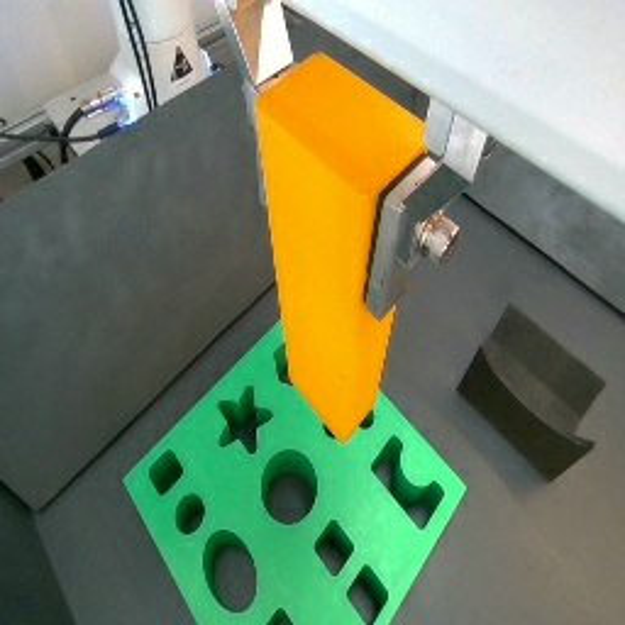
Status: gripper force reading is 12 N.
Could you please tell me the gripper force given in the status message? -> The gripper force is 12 N.
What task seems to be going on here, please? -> Shape sorting or peg insertion
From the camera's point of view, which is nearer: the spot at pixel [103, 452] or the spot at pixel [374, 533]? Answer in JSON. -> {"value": "spot at pixel [374, 533]"}
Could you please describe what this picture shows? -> A gripper holds a long block above a flat board with variously shaped holes, with a dark curved block lying nearby on a grey surface.
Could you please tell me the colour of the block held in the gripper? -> The block is orange.
